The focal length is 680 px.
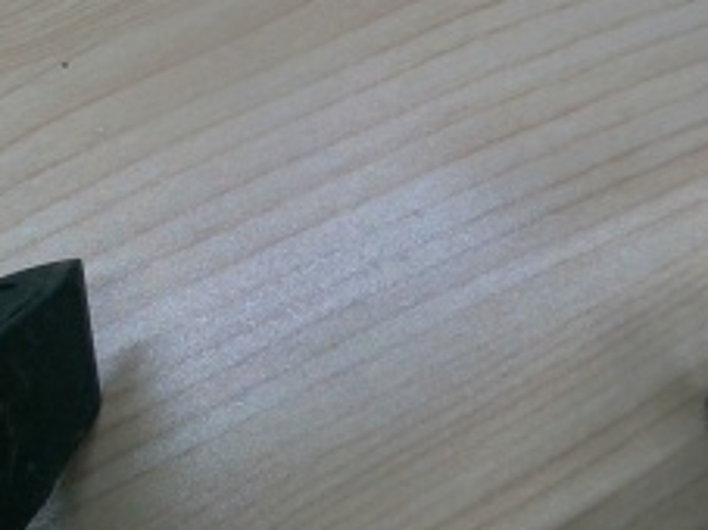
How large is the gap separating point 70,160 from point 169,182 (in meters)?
0.019

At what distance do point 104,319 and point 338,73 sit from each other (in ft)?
0.199

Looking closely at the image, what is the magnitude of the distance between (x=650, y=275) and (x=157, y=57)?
0.095 meters

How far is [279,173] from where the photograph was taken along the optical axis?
11.6 centimetres

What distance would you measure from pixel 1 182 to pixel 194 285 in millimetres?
40

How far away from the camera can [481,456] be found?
96 millimetres

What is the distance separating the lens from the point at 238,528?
0.091 metres

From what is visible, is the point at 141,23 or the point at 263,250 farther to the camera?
the point at 141,23

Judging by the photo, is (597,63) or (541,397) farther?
(597,63)

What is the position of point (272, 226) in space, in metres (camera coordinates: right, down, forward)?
(-0.013, -0.006, 0.111)

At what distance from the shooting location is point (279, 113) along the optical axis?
121mm

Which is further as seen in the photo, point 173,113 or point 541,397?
point 173,113

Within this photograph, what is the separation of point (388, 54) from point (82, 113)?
57 millimetres

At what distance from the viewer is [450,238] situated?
11.1 cm

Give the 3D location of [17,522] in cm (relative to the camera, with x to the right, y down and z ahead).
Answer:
(-3.4, 2.6, 6.8)

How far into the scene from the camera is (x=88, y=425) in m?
0.091

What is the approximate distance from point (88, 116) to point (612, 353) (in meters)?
0.097

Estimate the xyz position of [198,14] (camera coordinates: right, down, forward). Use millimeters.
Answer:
(-31, -50, 132)

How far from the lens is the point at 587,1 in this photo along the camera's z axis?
0.135 meters

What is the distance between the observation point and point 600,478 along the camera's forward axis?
95 millimetres

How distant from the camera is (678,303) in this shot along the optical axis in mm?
107
